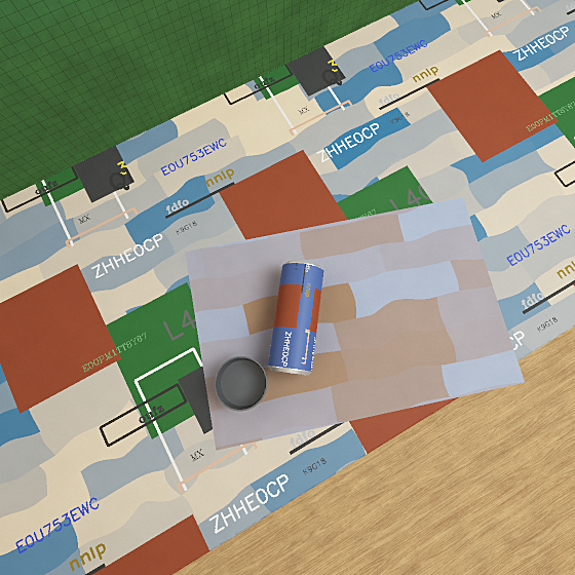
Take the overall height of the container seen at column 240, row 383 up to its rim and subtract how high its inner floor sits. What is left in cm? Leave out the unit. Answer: 2.4
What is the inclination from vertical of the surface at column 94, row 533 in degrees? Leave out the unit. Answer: 90
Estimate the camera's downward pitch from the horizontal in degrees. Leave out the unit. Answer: 77
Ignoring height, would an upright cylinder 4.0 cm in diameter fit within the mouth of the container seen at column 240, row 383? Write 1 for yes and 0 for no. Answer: 1
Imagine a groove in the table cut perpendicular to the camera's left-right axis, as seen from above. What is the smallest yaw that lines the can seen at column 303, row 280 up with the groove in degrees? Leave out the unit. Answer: 8
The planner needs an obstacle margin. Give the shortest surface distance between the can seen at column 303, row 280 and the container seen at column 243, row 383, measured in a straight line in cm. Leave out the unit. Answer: 0.6
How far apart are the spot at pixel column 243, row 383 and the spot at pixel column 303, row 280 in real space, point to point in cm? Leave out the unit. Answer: 14.9
